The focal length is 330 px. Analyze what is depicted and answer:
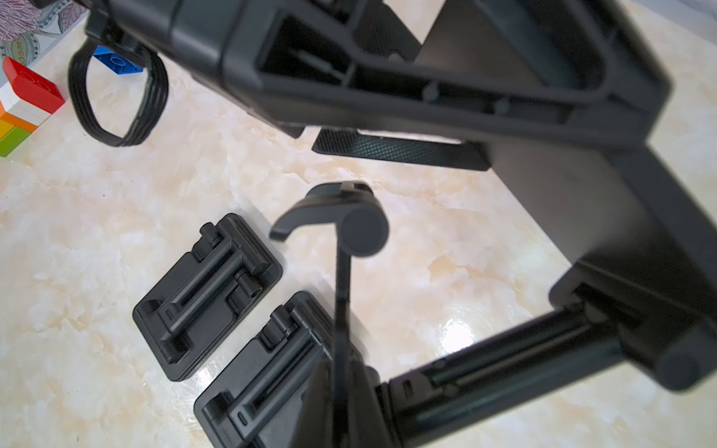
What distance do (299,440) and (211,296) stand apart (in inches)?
7.81

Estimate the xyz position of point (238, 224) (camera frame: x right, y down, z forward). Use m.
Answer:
(-0.099, -0.001, 0.262)

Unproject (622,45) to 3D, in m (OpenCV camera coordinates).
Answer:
(0.050, -0.031, 0.061)

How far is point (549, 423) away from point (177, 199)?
1.057 ft

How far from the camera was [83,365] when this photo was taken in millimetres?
269

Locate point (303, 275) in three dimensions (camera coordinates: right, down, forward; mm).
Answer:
(-45, 37, 259)

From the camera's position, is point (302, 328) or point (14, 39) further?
point (14, 39)

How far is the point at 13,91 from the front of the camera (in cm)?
29.7

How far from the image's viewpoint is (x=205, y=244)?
0.258 m

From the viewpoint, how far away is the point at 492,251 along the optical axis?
24.3 centimetres

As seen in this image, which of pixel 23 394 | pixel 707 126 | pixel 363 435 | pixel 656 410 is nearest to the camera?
pixel 363 435

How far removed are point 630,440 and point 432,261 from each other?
0.487ft

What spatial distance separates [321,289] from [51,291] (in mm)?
252

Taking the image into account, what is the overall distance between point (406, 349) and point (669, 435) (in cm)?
15.7

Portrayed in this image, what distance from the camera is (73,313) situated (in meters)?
0.278

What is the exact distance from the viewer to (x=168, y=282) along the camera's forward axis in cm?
25.6

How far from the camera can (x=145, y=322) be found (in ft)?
0.801

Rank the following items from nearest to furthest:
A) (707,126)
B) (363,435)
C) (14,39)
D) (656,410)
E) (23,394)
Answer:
(363,435), (656,410), (707,126), (23,394), (14,39)

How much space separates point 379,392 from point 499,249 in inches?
6.85

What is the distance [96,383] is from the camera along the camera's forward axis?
264mm

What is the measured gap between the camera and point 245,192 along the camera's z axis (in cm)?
27.8

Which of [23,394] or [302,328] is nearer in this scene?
[302,328]

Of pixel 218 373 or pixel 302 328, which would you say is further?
pixel 218 373
